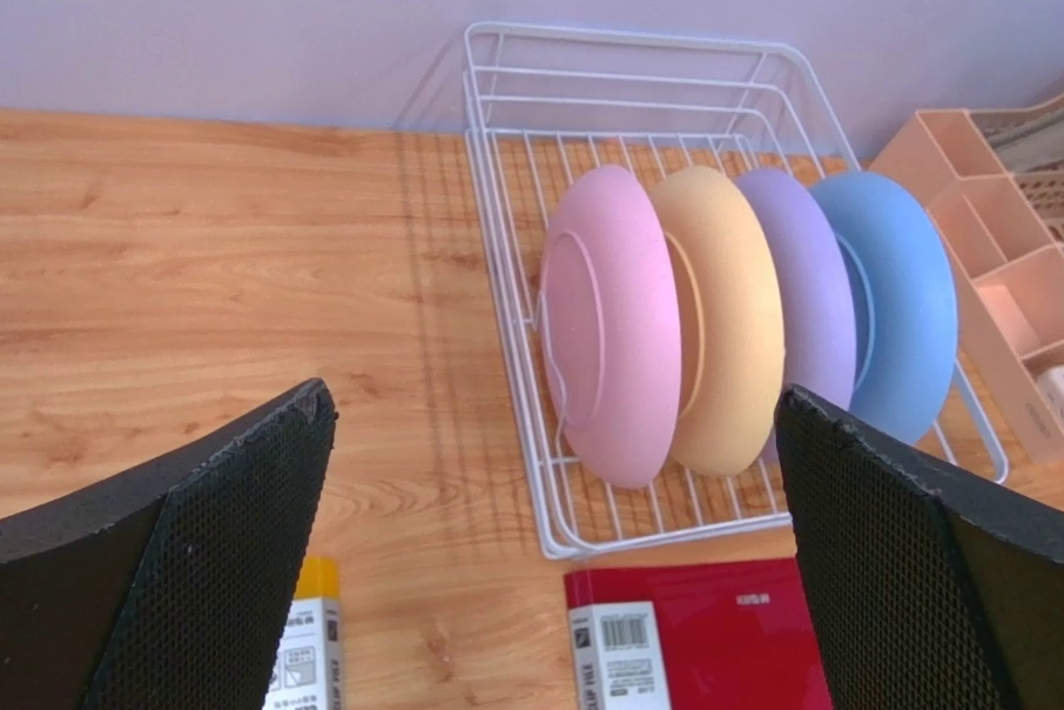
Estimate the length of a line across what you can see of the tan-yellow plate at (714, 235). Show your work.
Real size: about 17.0 cm
Edge pixels: (710, 168), (732, 474)
Size in the image = sqrt((732 - 710)^2 + (474 - 168)^2) = 307 px
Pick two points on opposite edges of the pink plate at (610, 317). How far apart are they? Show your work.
Real size: about 17.5 cm
Edge pixels: (596, 169), (623, 485)
Size in the image = sqrt((623 - 596)^2 + (485 - 169)^2) = 317 px
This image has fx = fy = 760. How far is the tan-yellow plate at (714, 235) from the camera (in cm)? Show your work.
Distance = focal length * real size / size in the image = 760 * 17.0 / 307 = 42.1 cm
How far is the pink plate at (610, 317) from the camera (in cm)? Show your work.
Distance = focal length * real size / size in the image = 760 * 17.5 / 317 = 42.0 cm
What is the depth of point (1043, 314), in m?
0.683
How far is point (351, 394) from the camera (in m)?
0.523
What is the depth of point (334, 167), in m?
0.620
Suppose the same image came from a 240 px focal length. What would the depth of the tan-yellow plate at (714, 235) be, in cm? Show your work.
Distance = focal length * real size / size in the image = 240 * 17.0 / 307 = 13.3 cm
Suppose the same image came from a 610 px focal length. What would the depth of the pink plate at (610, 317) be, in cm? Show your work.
Distance = focal length * real size / size in the image = 610 * 17.5 / 317 = 33.7 cm
